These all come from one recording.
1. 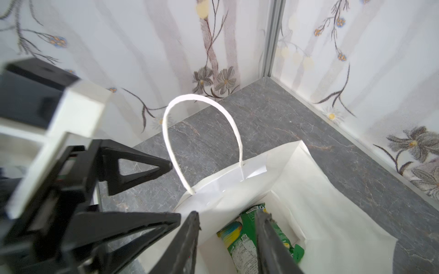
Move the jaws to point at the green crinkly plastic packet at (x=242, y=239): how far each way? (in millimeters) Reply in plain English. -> Shift it 37 mm right and 235 mm down.
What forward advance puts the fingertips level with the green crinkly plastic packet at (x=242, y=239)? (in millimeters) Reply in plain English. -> Approx. 126 mm.
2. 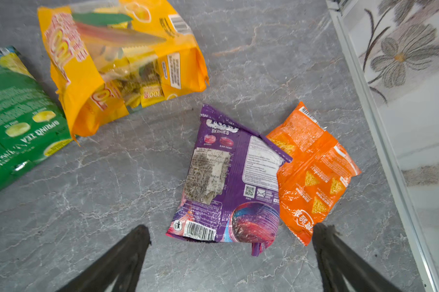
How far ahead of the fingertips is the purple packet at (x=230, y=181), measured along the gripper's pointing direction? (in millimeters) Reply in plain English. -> 84 mm ahead.
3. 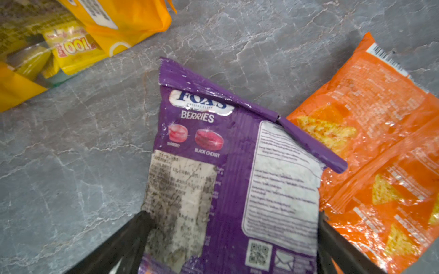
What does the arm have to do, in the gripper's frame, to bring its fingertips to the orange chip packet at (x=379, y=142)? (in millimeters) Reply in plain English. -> It's 112 mm right, 31 mm up and 33 mm forward.
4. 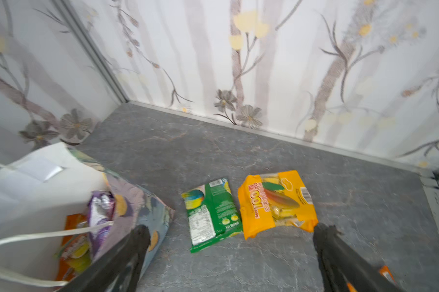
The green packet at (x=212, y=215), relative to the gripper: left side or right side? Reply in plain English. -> Left, judging by the image.
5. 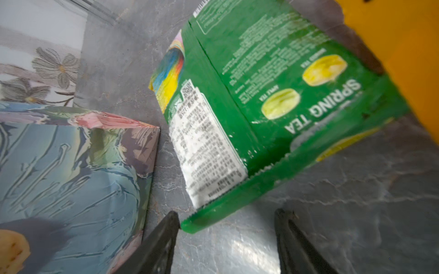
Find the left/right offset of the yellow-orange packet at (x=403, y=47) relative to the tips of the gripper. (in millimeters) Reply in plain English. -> Close to 62 mm right.
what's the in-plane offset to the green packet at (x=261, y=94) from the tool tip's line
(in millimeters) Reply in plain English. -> 20 mm right and 67 mm up in the gripper's frame.
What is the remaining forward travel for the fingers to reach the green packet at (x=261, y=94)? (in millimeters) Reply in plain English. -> Roughly 19 mm ahead of the tips.
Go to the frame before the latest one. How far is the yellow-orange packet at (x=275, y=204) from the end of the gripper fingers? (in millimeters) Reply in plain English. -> 307 mm from the fingertips.
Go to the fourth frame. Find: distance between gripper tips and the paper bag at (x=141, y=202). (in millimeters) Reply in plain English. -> Approximately 238 mm.
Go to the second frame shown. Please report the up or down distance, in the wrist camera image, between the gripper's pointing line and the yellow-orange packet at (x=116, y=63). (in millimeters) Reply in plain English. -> Roughly 79 mm up.
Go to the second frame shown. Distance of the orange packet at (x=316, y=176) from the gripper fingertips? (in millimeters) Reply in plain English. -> Around 182 mm, I'd say.
